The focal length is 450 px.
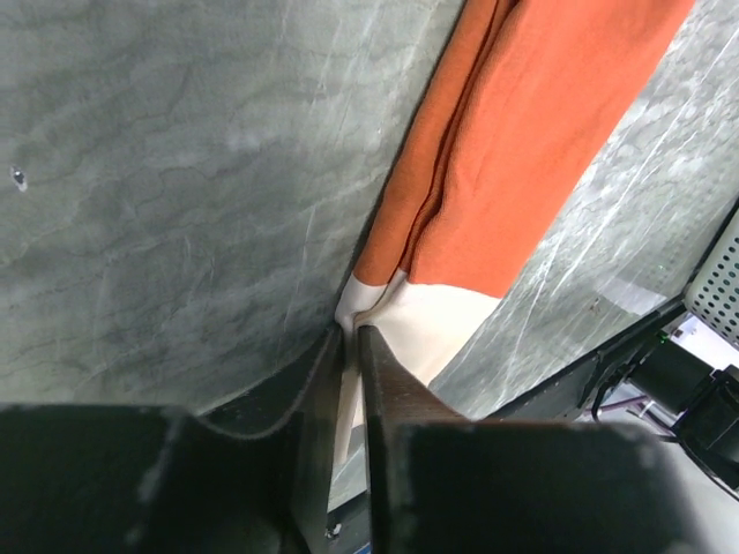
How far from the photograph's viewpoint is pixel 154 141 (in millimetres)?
84

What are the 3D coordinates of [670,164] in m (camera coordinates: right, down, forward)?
(0.170, -0.065, 0.251)

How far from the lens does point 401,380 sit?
3.78 inches

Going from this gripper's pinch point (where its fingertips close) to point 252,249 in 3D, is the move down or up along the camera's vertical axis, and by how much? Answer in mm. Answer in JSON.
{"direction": "up", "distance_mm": 25}

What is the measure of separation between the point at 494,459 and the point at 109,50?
3.23 inches

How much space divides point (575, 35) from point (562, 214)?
3.74 inches

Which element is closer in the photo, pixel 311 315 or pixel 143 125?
pixel 143 125

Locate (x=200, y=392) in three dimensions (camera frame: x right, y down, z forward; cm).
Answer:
(-4.8, 3.3, 13.0)

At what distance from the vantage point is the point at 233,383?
13.6cm

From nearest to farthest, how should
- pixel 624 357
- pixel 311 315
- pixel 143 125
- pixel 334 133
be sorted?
pixel 143 125
pixel 334 133
pixel 311 315
pixel 624 357

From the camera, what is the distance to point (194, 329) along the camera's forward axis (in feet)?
0.380

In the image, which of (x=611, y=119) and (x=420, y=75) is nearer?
(x=420, y=75)

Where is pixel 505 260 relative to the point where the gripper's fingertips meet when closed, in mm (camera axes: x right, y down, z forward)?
(57, -25, 19)

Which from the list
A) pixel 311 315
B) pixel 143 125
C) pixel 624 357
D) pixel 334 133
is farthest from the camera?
pixel 624 357

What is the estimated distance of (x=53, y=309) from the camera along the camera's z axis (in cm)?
9.1

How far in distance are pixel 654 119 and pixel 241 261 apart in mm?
201

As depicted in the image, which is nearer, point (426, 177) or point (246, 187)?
point (246, 187)

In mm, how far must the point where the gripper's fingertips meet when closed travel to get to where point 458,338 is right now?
57

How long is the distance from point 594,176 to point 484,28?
4.68 inches

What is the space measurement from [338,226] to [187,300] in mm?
44

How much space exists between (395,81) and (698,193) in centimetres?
30.5

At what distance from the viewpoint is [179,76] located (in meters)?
0.081

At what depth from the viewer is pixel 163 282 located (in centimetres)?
10.2

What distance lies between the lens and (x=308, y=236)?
0.397 ft

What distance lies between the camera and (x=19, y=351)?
0.092m

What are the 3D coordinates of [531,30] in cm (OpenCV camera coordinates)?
(4.1, -6.2, 11.2)

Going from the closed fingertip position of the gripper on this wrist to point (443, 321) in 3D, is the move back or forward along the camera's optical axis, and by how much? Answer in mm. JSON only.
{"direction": "forward", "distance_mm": 21}
